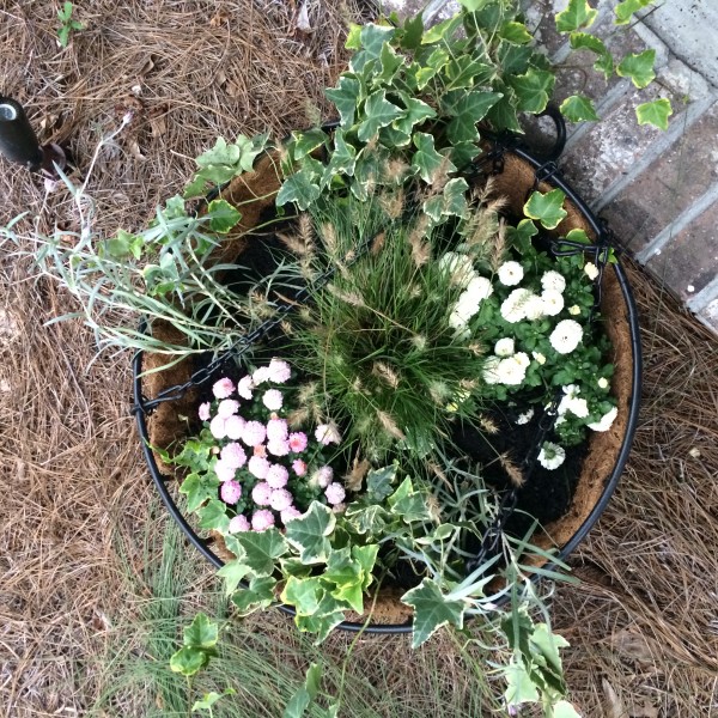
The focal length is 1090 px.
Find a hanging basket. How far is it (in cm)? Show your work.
Location: (510, 184)
Opposite edges: (137, 403), (636, 332)
Apparent size = √((636 − 137)² + (403 − 332)²) = 504 px
True size ≈ 43.2 cm
Depth = focal length × true size ÷ apparent size = 1090 × 43.2 ÷ 504 = 93.4 cm
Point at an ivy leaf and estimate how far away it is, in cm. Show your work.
Location: (431, 610)
Opposite edges: (425, 578), (436, 631)
Apparent size = √((436 − 425)² + (631 − 578)²) = 54 px
True size ≈ 4.1 cm
Depth = focal length × true size ÷ apparent size = 1090 × 4.1 ÷ 54 = 82.8 cm
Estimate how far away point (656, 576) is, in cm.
105.9
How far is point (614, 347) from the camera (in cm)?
92.9
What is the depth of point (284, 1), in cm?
112.1
